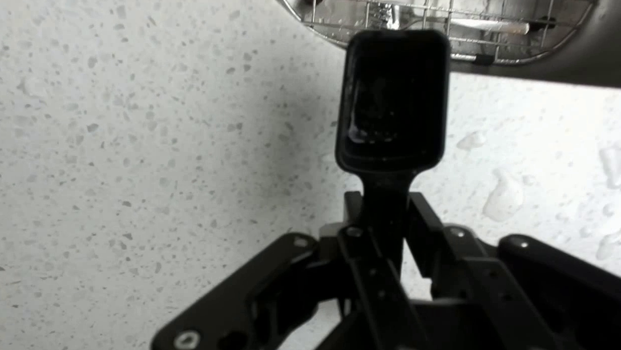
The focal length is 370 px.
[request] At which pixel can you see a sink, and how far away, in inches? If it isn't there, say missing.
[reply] (x=607, y=49), 15.2 inches
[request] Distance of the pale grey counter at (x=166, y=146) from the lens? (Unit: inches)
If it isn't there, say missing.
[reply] Roughly 7.0 inches from the viewpoint.
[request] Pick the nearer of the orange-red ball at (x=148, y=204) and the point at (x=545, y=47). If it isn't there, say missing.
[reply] missing
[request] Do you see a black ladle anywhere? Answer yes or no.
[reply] yes
